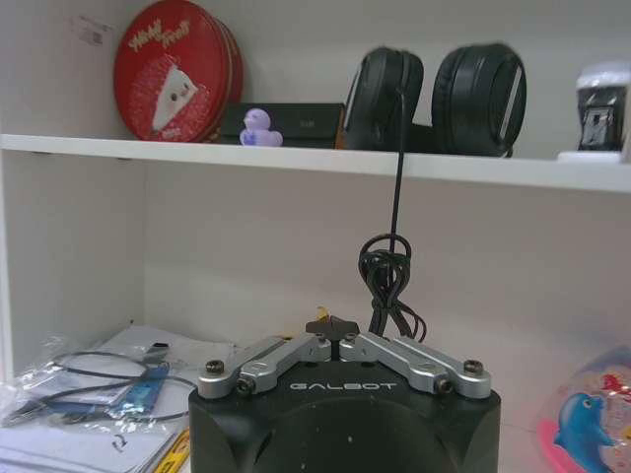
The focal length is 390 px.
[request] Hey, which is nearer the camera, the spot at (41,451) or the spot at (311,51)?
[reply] The spot at (41,451).
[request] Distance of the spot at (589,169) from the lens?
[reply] Approximately 26.4 cm.
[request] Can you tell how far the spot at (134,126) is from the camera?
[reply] Approximately 60.1 cm.
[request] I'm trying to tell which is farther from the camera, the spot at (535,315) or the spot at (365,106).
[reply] The spot at (535,315).
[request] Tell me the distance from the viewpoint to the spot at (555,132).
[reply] Approximately 47.1 cm.
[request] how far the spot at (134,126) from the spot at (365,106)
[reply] Approximately 43.0 cm.
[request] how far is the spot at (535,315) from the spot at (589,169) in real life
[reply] Approximately 29.6 cm.
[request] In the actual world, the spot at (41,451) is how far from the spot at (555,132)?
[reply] Approximately 68.8 cm.
